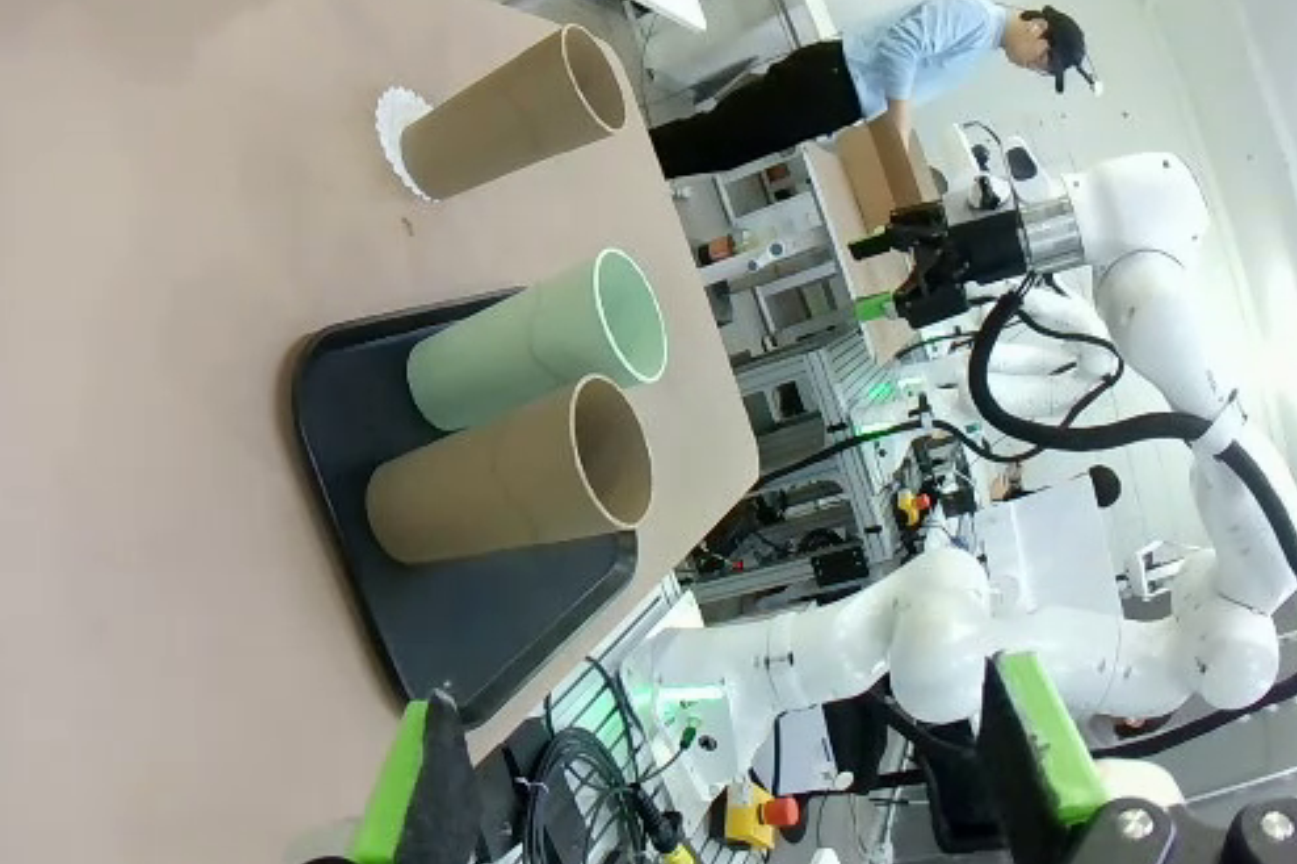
<question>Can you tell me which is farther away, the tan cup seen at (550, 471) or the tray?</question>
<answer>The tray.</answer>
<question>Can you estimate how wide the tan cup seen at (550, 471) actually is, in m?</question>
<answer>0.069 m.</answer>
<question>What is the length of the tan cup seen at (550, 471) at its widest or tallest, whichever is longer, in m?</question>
<answer>0.169 m.</answer>
<question>Any idea how far the tan cup seen at (550, 471) is from the tray seen at (468, 628), in m?</question>
<answer>0.182 m.</answer>
